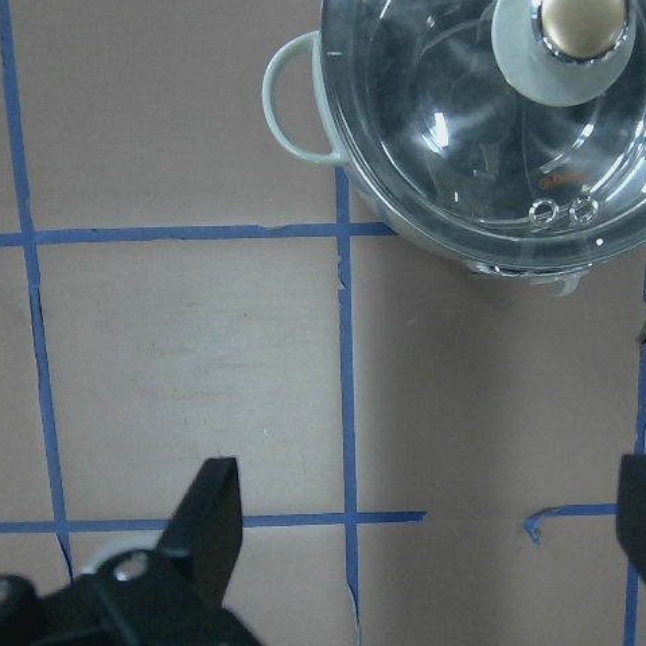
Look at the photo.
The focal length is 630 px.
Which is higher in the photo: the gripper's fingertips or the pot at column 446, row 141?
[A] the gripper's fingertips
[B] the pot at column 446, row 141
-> B
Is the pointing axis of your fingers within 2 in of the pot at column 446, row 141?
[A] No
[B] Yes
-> A
